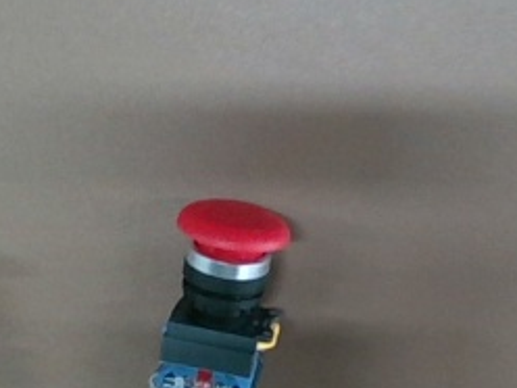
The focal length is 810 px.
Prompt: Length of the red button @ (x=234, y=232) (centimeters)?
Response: 3.9 cm

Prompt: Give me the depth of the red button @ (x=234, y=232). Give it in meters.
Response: 0.270 m

